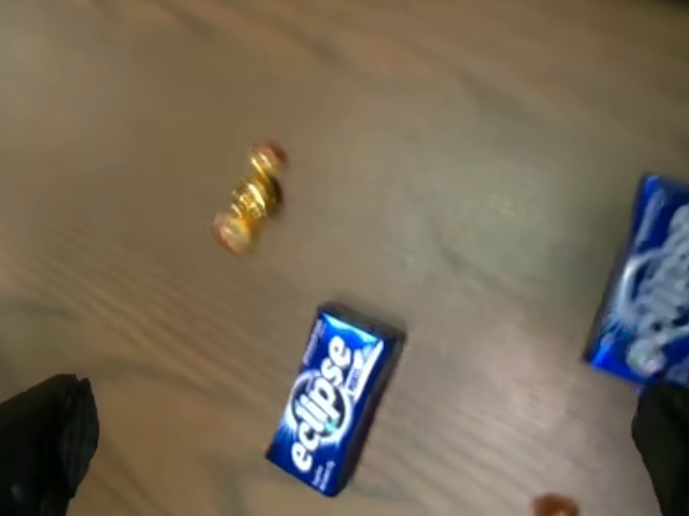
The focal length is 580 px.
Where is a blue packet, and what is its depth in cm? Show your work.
Location: (331, 398)
Endpoints: (294, 386), (374, 414)
Size in the image = sqrt((374 - 294)**2 + (414 - 386)**2) = 85 px
Actual size ~ 3.7 cm
Depth = focal length * actual size / size in the image = 580 * 3.7 / 85 = 25.2 cm
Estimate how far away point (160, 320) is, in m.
0.317
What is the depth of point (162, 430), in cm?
31.2
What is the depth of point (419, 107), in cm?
27.3
